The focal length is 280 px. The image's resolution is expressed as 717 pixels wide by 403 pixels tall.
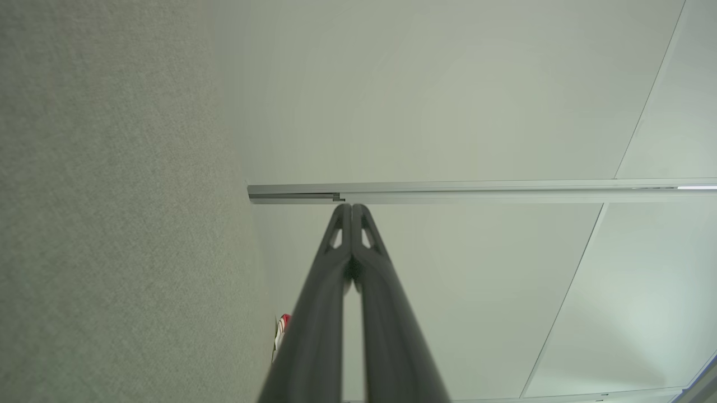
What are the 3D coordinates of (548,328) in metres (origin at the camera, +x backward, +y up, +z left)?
(-1.008, -0.519, -0.721)

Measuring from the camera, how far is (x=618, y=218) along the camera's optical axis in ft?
2.562

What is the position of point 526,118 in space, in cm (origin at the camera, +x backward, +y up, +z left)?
(-66.7, 17.8, -41.6)

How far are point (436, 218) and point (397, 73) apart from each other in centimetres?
41.3

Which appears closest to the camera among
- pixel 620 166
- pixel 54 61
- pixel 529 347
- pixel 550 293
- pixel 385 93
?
pixel 54 61

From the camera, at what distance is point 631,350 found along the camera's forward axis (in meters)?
1.042

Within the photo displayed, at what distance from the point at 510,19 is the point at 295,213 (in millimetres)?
693

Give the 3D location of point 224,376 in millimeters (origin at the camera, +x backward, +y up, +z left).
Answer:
(-308, -213, 151)

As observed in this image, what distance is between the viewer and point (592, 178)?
0.738 metres

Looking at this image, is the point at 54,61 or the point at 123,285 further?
the point at 123,285

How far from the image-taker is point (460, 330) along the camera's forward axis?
1015mm

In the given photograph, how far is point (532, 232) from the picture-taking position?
81.9 cm

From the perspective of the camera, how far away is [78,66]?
0.153m

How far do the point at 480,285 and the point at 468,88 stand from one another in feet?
2.106

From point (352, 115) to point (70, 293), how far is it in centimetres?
58.6

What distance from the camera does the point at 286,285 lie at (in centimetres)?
90.9

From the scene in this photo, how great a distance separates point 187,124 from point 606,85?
0.860 metres

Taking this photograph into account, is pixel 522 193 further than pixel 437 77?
Yes

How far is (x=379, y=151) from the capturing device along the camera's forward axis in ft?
2.298

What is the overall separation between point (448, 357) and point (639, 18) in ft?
3.955

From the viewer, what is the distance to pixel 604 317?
958mm

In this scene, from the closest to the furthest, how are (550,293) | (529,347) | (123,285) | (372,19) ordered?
(123,285) → (372,19) → (550,293) → (529,347)

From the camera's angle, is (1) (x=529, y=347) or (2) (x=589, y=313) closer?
(2) (x=589, y=313)
